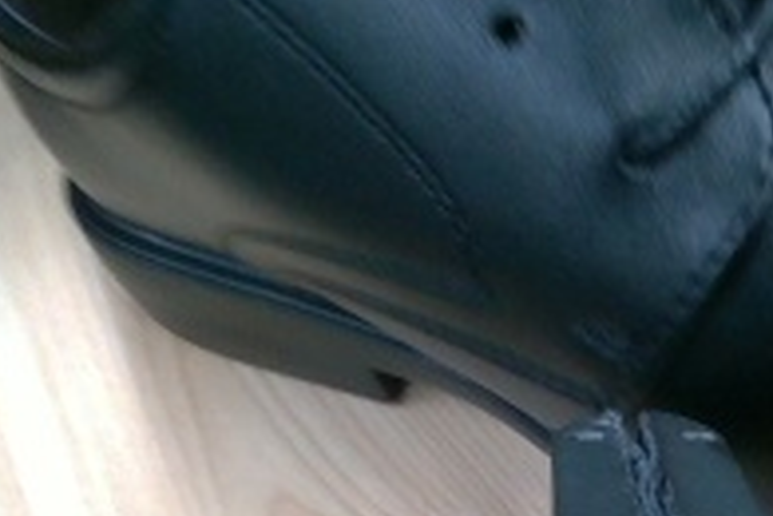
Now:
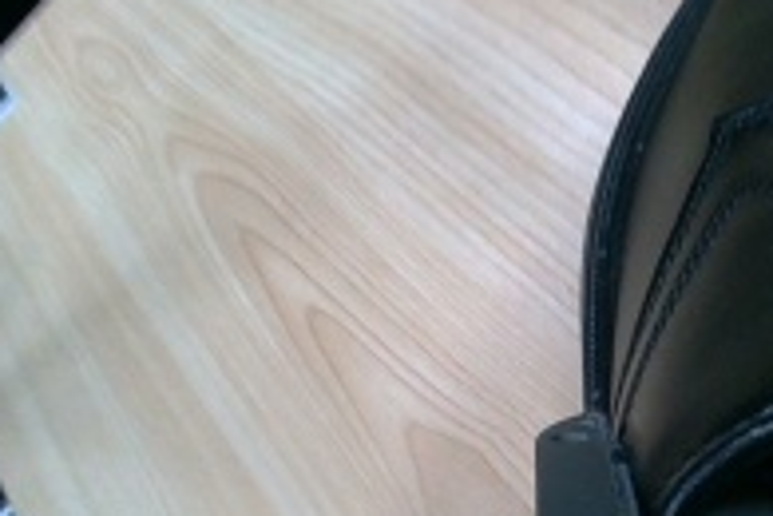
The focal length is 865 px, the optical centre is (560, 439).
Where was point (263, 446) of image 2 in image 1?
[65, 485]
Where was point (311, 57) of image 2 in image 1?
hidden
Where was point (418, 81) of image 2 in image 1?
hidden
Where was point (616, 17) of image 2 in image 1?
hidden
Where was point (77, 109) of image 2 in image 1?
out of view
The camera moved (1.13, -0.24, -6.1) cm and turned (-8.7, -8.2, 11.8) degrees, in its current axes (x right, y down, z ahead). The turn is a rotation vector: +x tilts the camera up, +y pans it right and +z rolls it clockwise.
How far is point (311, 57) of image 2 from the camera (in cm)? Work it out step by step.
In image 1: hidden, so can't triangulate
Estimated depth ≈ 31.3 cm
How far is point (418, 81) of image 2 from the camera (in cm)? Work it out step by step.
In image 1: hidden, so can't triangulate
Estimated depth ≈ 28.7 cm
